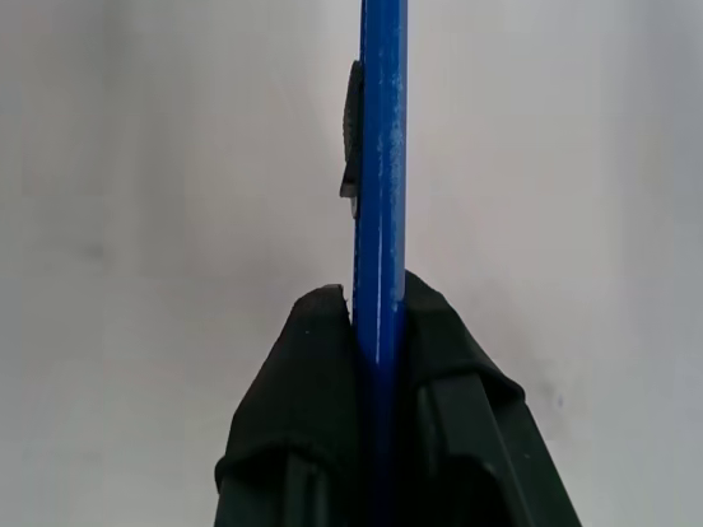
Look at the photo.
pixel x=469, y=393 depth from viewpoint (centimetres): 6.1
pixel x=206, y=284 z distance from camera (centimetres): 13.2
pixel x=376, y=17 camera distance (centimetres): 7.9
